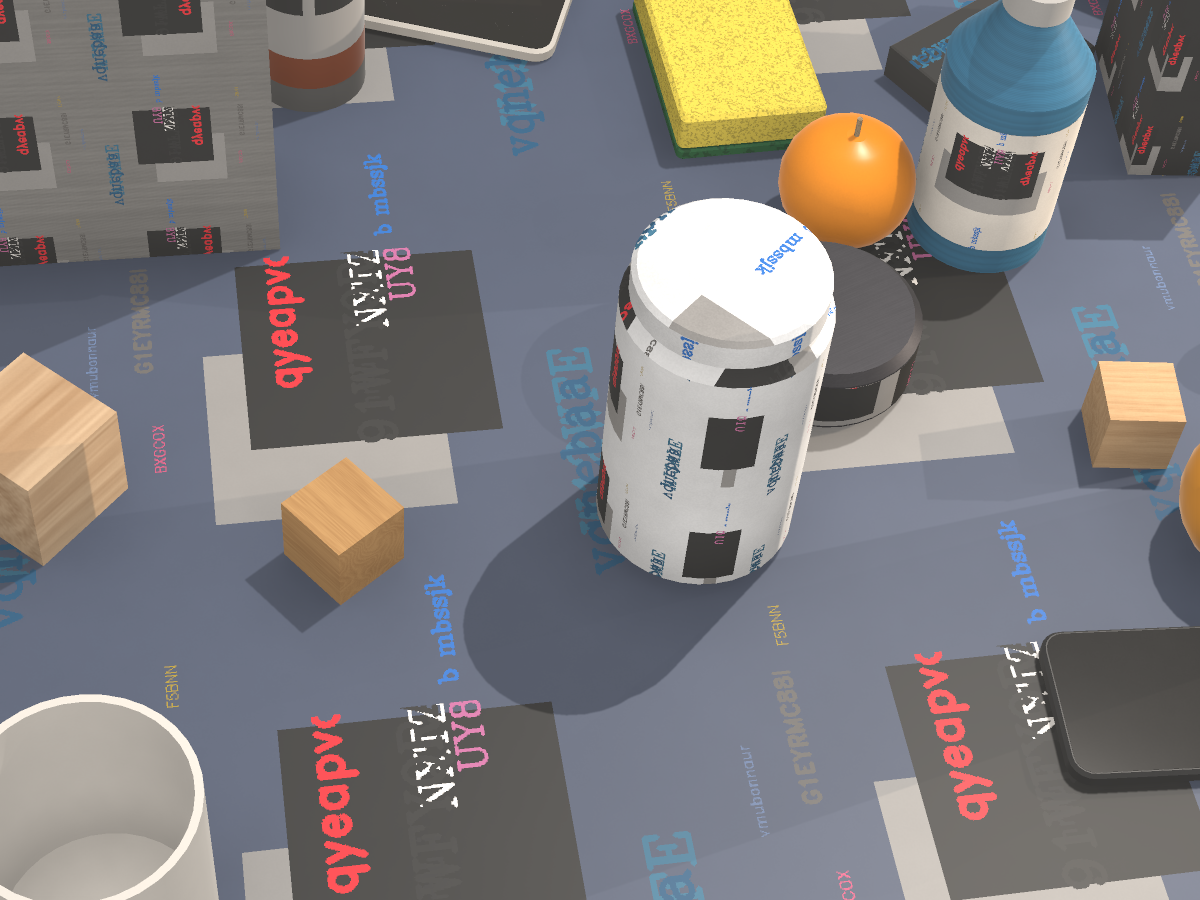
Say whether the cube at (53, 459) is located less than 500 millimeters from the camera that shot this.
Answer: No
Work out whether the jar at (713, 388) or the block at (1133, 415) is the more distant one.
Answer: Comparing the block at (1133, 415) and the jar at (713, 388), the more distant object is the block.
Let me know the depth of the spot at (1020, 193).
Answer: The range from the camera to the spot at (1020, 193) is 1032 millimeters.
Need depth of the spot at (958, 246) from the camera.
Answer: By my estimate, the spot at (958, 246) is 1063 millimeters from the camera.
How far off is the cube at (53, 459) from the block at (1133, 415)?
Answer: Measured point to point, the block at (1133, 415) and the cube at (53, 459) are 446 millimeters apart.
